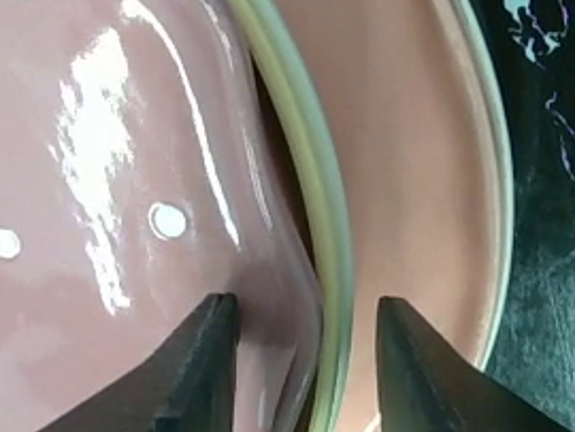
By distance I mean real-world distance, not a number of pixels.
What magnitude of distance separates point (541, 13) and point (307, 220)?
9.0cm

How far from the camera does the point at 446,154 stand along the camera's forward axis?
160 mm

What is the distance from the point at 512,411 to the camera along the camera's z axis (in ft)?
0.298

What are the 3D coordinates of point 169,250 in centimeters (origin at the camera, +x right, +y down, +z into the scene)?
(-2.1, 0.6, 15.3)

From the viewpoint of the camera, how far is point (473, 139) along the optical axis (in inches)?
6.16

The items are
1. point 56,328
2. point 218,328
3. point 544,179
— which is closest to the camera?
point 218,328

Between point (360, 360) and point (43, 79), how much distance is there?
88mm

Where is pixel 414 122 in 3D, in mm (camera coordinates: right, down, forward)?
(25, -18, 161)

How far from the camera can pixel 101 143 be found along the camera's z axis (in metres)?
0.151

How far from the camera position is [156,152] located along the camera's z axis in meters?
0.146

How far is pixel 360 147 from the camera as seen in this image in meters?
0.168

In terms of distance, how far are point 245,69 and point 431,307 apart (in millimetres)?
68

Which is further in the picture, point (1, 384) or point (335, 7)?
point (1, 384)

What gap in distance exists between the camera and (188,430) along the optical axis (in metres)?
0.087

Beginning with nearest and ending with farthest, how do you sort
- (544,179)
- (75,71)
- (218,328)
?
(218,328), (75,71), (544,179)

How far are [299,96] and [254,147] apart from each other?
0.011 meters

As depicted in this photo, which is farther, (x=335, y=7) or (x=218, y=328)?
(x=335, y=7)

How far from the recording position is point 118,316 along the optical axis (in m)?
0.166

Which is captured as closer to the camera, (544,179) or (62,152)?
(62,152)

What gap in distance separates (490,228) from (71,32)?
86mm

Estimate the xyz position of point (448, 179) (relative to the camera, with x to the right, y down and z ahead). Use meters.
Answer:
(0.031, -0.007, 0.161)

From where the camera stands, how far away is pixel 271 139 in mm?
137

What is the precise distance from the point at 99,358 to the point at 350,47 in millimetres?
81
